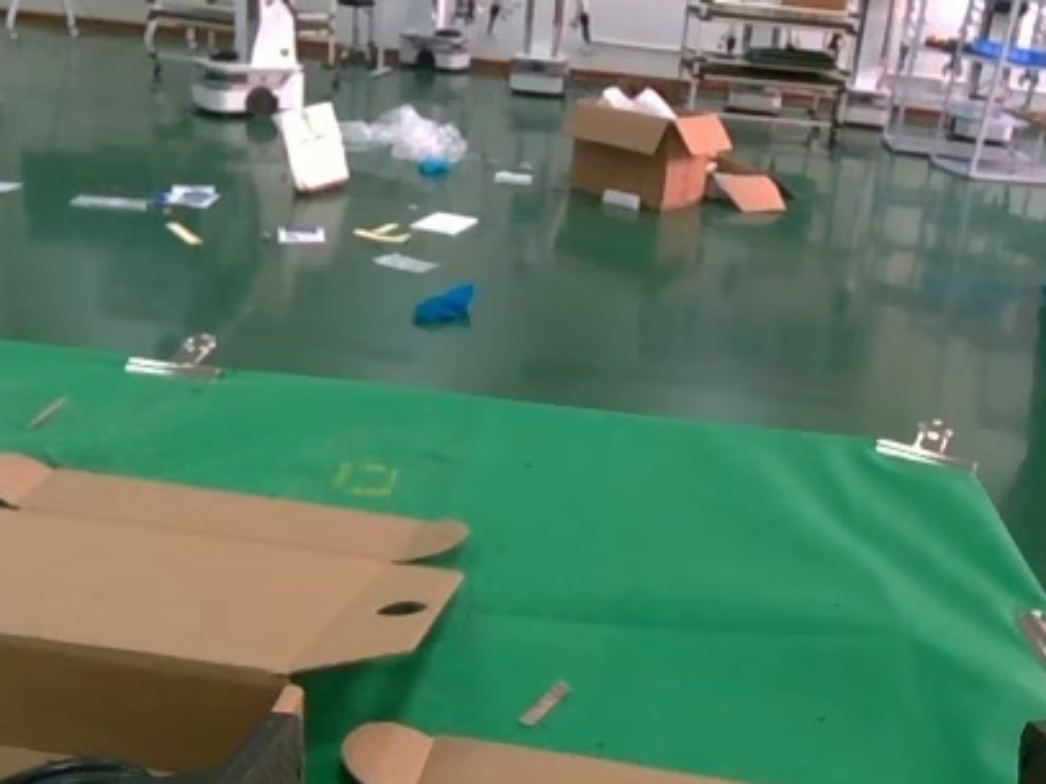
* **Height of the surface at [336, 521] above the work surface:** 0.0 centimetres
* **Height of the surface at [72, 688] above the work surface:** 3.1 centimetres
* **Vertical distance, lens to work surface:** 33.8 centimetres
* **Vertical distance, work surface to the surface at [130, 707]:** 2.5 centimetres
